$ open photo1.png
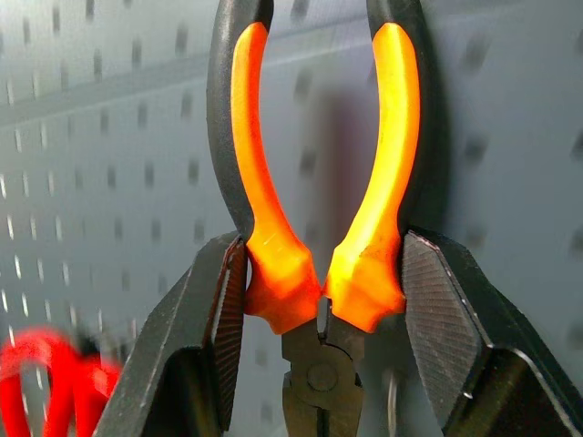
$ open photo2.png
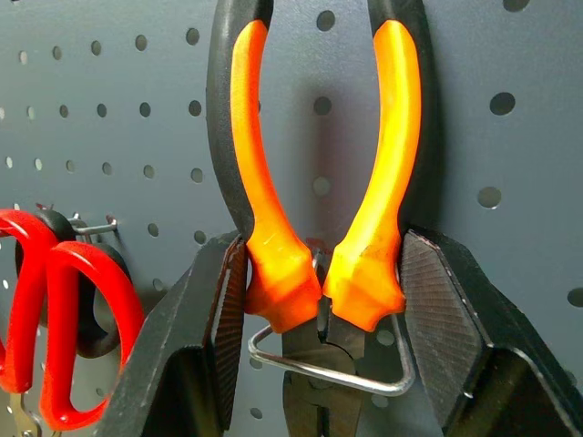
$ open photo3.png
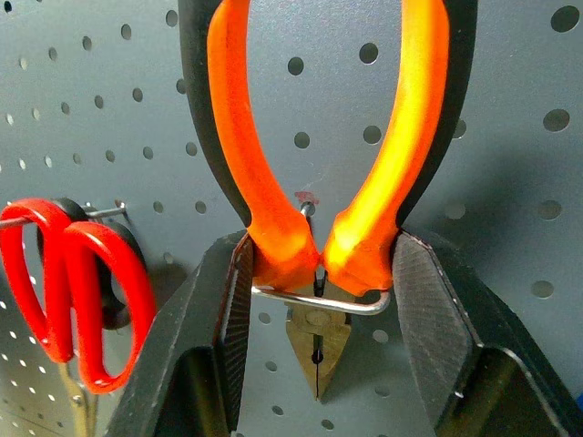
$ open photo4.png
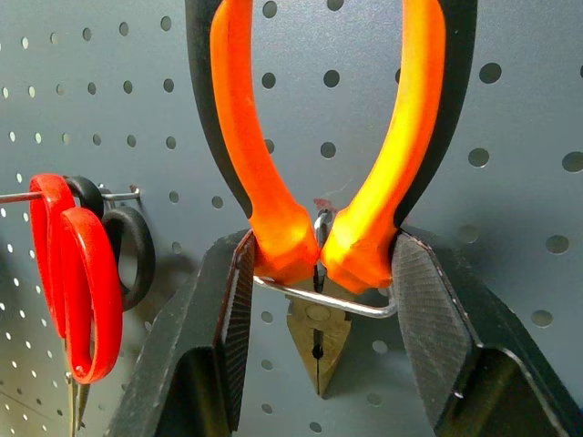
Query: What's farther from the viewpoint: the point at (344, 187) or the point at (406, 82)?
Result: the point at (344, 187)
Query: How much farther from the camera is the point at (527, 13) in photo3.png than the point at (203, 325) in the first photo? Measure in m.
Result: 0.036 m
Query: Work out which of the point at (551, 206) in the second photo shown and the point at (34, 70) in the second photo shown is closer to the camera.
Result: the point at (551, 206) in the second photo shown
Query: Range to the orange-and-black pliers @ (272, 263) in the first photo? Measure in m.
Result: ~0.084 m
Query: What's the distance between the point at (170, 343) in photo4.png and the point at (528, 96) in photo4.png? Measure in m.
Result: ~0.118 m
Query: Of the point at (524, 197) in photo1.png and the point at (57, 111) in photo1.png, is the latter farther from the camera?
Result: yes
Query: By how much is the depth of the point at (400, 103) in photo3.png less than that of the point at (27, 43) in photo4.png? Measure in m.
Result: 0.122 m
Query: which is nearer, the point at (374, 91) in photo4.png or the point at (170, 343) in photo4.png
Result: the point at (170, 343) in photo4.png
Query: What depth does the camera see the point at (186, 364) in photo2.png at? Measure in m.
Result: ~0.060 m
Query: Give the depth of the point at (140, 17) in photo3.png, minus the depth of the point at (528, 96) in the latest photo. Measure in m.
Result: 0.033 m
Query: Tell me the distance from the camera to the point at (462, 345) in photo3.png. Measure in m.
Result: ~0.061 m
